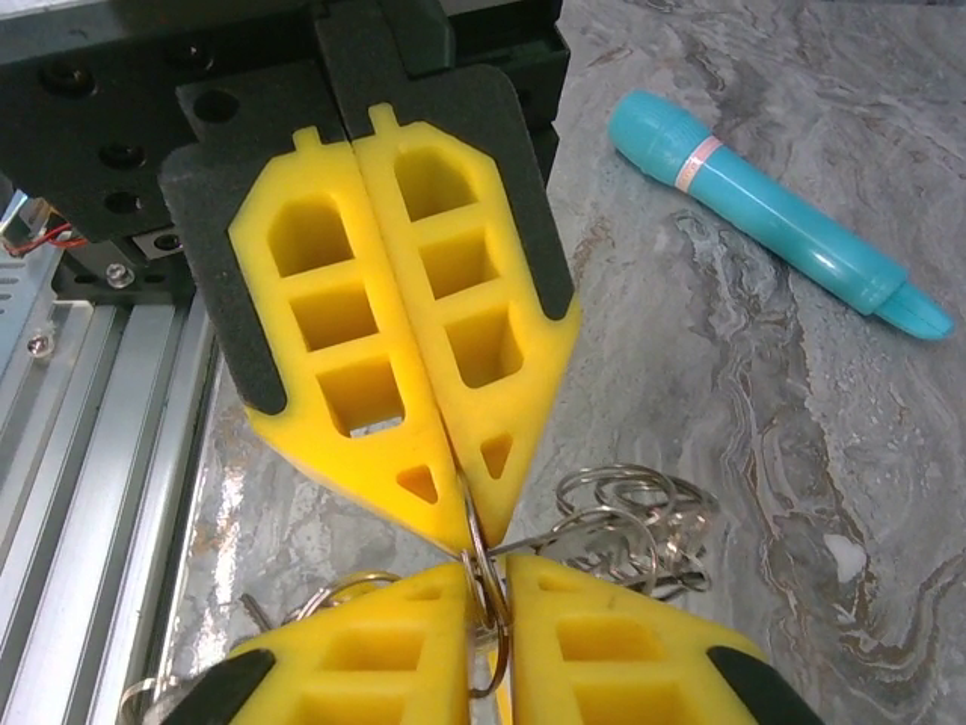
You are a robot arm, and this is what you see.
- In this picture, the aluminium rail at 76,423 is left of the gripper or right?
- left
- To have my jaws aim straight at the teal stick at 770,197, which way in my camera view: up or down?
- up
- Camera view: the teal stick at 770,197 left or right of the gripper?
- right
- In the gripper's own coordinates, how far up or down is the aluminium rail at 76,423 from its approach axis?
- down 7.0 cm
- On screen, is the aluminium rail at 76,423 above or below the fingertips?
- above
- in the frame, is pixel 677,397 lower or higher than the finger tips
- higher
